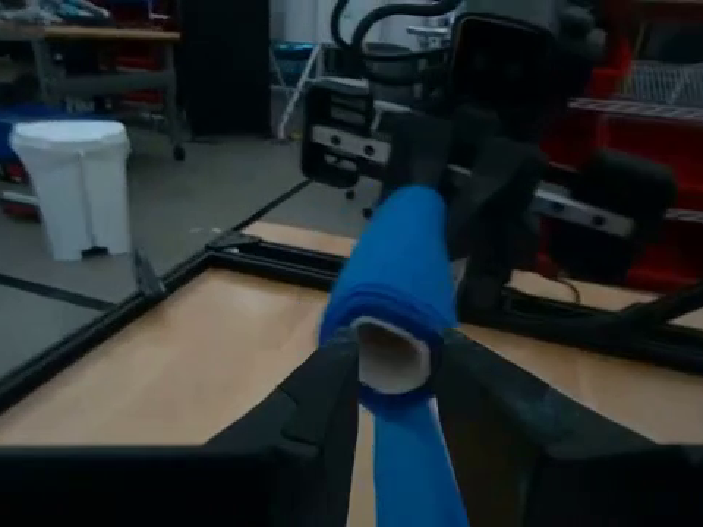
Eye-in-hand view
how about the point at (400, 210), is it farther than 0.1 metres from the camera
Yep.
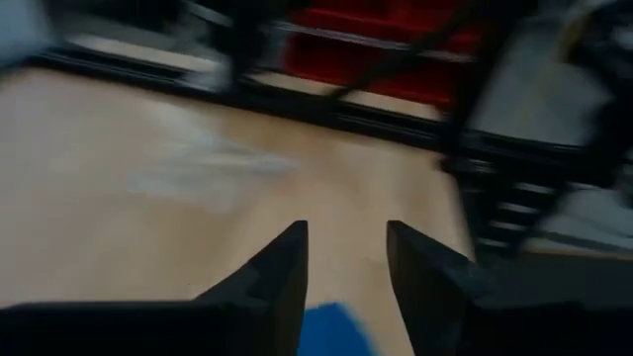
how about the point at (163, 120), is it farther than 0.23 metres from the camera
Yep.
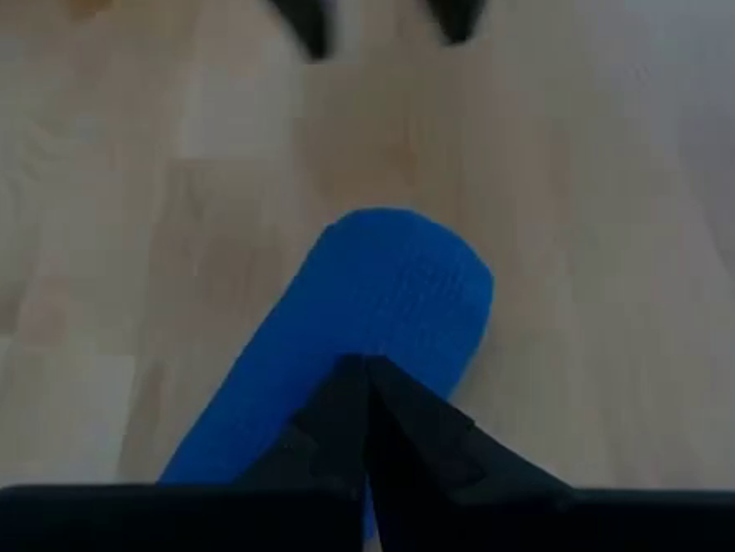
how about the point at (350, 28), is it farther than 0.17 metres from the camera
Yep.
